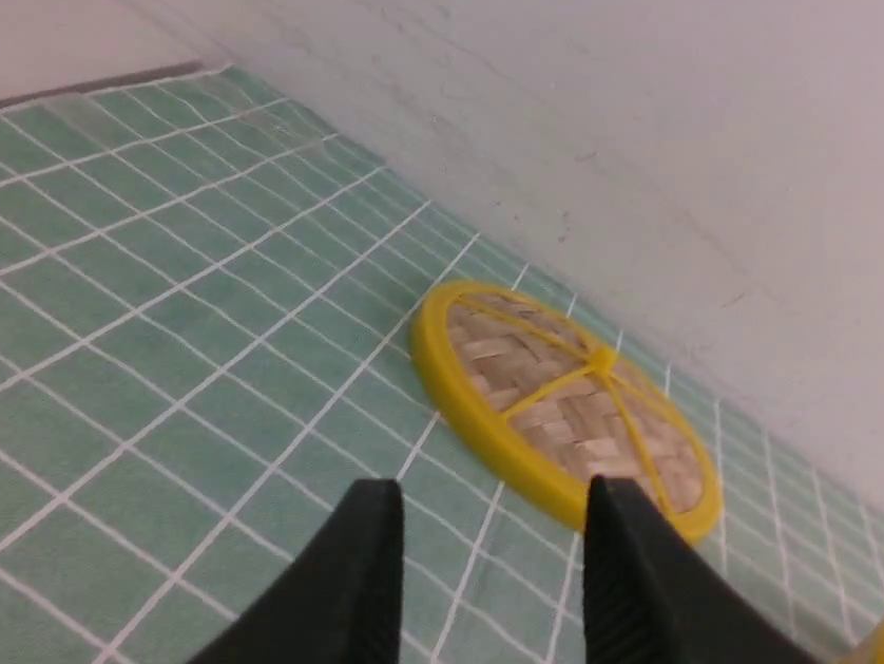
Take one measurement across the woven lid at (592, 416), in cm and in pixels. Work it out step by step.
Actual span: about 19.7 cm
Endpoints: (442, 313), (705, 493)
Span in pixels = sqrt((705 - 442)^2 + (493 - 313)^2) = 319 px
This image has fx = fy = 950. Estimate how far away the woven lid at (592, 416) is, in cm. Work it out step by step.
Depth = focal length * actual span / span in pixels = 950 * 19.7 / 319 = 58.7 cm
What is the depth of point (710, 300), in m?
0.791
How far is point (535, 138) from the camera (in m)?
0.784
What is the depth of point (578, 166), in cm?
78.3
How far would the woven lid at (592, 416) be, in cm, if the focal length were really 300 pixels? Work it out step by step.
Depth = focal length * actual span / span in pixels = 300 * 19.7 / 319 = 18.5 cm
